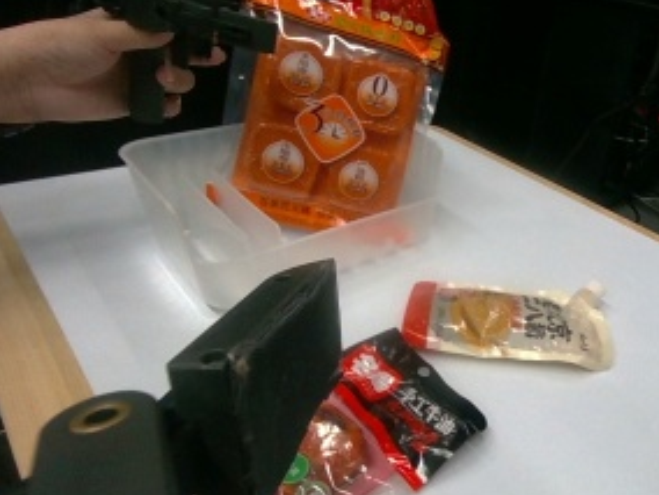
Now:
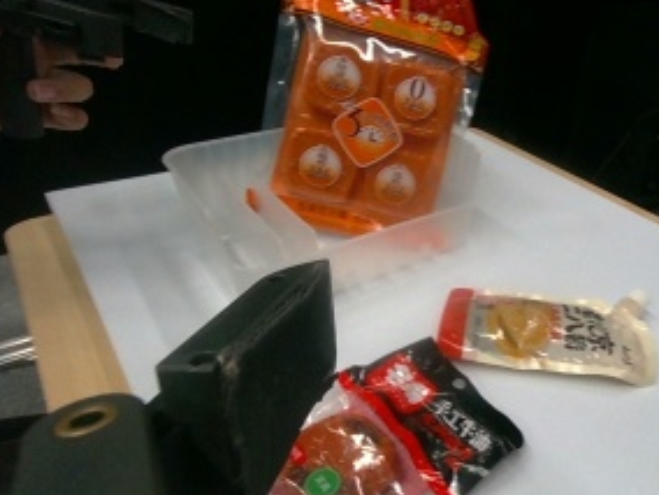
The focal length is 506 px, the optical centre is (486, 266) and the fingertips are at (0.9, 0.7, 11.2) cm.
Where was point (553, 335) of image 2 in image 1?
[514, 325]
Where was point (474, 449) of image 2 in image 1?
[439, 433]
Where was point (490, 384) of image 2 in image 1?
[454, 372]
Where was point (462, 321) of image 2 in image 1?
[426, 313]
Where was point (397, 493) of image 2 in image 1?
[365, 476]
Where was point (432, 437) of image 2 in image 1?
[398, 422]
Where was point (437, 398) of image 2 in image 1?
[402, 386]
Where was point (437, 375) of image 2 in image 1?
[402, 364]
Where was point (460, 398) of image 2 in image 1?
[425, 385]
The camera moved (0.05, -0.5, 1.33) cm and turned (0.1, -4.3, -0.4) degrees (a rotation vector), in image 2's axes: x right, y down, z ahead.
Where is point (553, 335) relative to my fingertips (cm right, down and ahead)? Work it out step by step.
Same point in image 1: (514, 325)
Lens distortion: small
With the camera's turn undone = (514, 325) rotated by (-0.1, 4.3, 0.4) degrees = (552, 327)
Shift in y = 327 - 335 = -8 px, too small to triangulate
Estimated depth ≈ 36.9 cm
Right of the camera = (x - centre x) × depth / focal length = (553 - 486) × 36.9 / 506 = 4.9 cm
Down from the camera = (y - centre y) × depth / focal length = (335 - 266) × 36.9 / 506 = 5.0 cm
Offset = (right, down, depth) - fingertips = (4.9, 5.0, 36.9) - (0.9, 0.7, 11.2) = (4.0, 4.3, 25.7) cm
Between the fingers? no
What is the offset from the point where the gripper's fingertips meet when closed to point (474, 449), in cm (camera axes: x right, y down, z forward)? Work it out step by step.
Same point in image 1: (439, 433)
Lens distortion: small
With the camera's turn undone = (439, 433) rotated by (-0.1, 4.3, 0.4) degrees = (476, 433)
Shift in y = 433 - 449 = -16 px
Pixels from centre = 433 - 266 = 167 px
Depth = (focal length × move down - pixels from centre × move ahead) / shift = (506 × (-0.5) - 167 × 1.33) / (-16) = (-253 - 222.11) / (-16) = -475.11 / (-16) = 29.7 cm
Right of the camera = (x - centre x) × depth / focal length = (474 - 486) × 29.7 / 506 = -0.7 cm
Down from the camera = (y - centre y) × depth / focal length = (449 - 266) × 29.7 / 506 = 10.7 cm
Offset = (right, down, depth) - fingertips = (-0.7, 10.7, 29.7) - (0.9, 0.7, 11.2) = (-1.6, 10.0, 18.5) cm
Between the fingers? no
